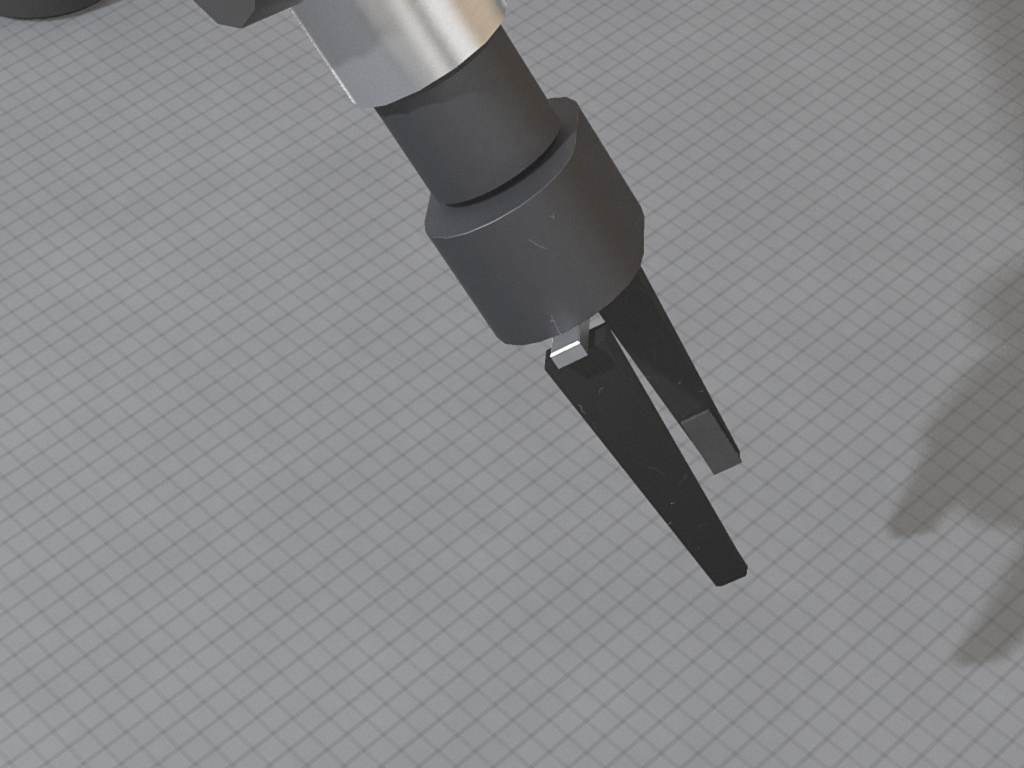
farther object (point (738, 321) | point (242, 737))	point (738, 321)
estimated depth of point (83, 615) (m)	0.807
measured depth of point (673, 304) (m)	0.922
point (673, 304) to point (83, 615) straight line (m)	0.293
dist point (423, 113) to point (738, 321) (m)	0.314
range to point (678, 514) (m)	0.685
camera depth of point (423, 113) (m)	0.633
